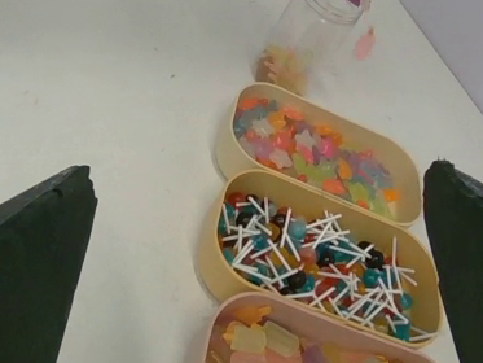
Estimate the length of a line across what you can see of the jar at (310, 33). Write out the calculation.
Physical size ≈ 6.4 cm
Endpoints: (282, 15), (337, 51)
Size in the image = sqrt((337 - 282)^2 + (51 - 15)^2) = 66 px
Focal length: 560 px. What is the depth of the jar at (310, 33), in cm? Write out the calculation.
Distance = focal length * physical size / size in the image = 560 * 6.4 / 66 = 54.3 cm
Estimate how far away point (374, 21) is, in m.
0.779
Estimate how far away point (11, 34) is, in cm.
47.2
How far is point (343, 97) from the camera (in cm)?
62.2
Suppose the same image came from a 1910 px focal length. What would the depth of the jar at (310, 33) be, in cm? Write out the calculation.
Distance = focal length * physical size / size in the image = 1910 * 6.4 / 66 = 185.2 cm
